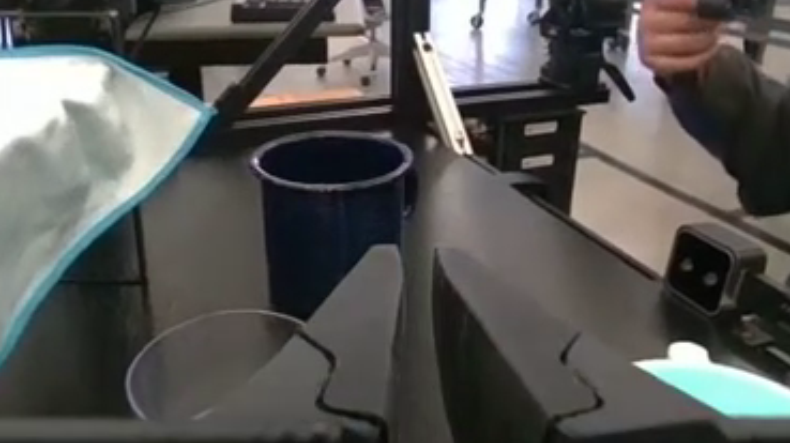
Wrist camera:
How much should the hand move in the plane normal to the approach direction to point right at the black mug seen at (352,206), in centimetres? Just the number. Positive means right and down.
-1.3, 10.5
